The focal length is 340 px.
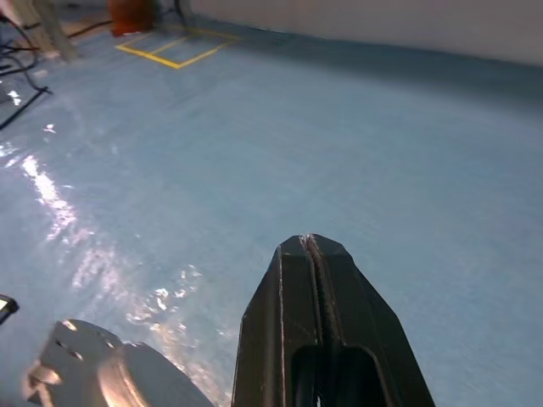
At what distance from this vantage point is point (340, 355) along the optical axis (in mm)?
61

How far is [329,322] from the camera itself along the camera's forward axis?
64 mm

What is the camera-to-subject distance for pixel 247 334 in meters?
0.066

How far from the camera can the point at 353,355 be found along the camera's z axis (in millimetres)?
60

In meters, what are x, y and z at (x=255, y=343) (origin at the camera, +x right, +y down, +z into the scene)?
(-0.002, 0.026, 0.062)

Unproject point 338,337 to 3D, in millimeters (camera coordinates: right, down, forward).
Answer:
(13, 24, 61)

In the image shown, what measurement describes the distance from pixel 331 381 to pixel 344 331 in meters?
0.010

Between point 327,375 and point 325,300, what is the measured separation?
0.014 meters

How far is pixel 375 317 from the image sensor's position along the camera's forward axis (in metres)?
0.066

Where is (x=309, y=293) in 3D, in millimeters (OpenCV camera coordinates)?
(9, 19, 70)

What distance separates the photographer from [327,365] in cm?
6.2

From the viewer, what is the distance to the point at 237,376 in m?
0.060

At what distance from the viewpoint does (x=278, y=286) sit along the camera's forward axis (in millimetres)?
71

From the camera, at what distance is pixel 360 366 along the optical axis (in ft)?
0.199
